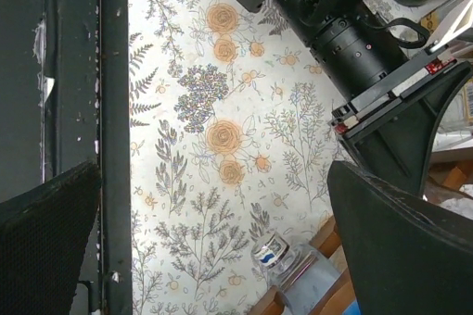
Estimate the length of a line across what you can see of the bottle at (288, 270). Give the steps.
Real size: about 5.1 cm
Edges: (274, 285), (312, 247)
Apparent size = sqrt((312 - 274)^2 + (285 - 247)^2) = 54 px
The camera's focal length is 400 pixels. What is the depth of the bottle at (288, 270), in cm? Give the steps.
Depth = focal length * real size / apparent size = 400 * 5.1 / 54 = 37.8 cm
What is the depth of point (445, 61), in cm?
28.2
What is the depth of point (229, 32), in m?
0.493
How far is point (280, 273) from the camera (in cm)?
38.2
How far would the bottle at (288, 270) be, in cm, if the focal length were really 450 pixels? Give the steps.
Depth = focal length * real size / apparent size = 450 * 5.1 / 54 = 42.5 cm
